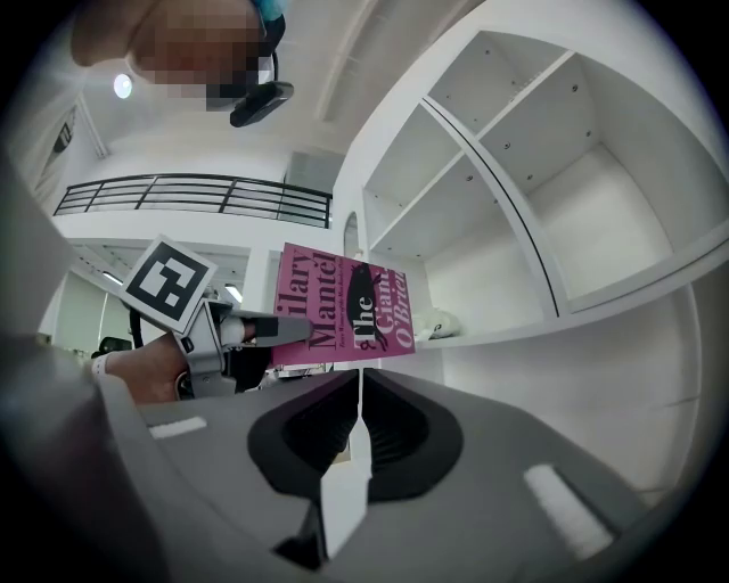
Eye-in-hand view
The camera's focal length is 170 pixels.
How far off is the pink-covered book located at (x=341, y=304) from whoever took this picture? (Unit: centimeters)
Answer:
24.6 centimeters
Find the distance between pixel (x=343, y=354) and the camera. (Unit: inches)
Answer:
8.8 inches
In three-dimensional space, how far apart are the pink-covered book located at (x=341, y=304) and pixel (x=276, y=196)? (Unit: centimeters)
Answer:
270.7 centimeters
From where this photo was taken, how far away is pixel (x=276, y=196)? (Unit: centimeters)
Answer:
222.8 centimeters
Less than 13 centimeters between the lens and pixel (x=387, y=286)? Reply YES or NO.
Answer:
NO
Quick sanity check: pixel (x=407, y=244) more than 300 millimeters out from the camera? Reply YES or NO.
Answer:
YES
